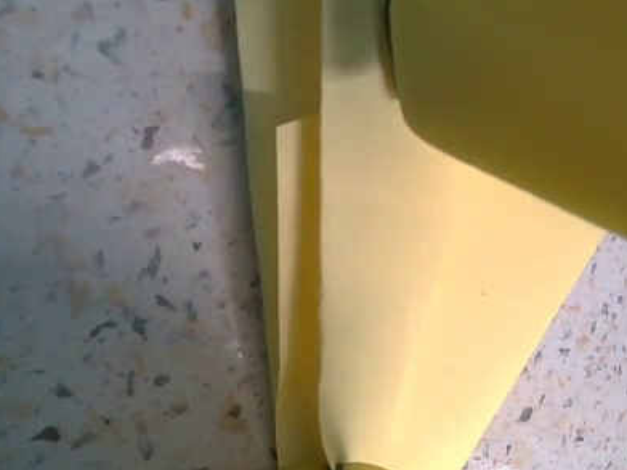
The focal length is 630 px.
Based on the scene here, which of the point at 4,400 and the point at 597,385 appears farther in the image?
the point at 597,385

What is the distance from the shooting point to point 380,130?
0.261 ft

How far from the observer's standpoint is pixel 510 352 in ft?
0.37

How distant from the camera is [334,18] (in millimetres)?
72

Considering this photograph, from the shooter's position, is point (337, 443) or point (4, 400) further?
point (337, 443)

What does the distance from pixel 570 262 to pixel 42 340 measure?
0.308ft

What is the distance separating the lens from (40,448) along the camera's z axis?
6.8 cm

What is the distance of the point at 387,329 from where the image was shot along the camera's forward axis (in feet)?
0.30

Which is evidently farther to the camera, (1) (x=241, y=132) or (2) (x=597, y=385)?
(2) (x=597, y=385)

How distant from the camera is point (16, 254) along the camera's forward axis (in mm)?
63

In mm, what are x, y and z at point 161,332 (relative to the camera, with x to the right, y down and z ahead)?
(-18, 12, 74)

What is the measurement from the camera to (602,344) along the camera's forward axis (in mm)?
135

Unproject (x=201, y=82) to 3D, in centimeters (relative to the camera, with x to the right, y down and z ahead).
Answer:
(-1.3, -1.7, 7.1)

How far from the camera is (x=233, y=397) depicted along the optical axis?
8.1 centimetres

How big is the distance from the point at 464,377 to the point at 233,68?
65 millimetres

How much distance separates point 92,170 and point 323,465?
0.166 ft
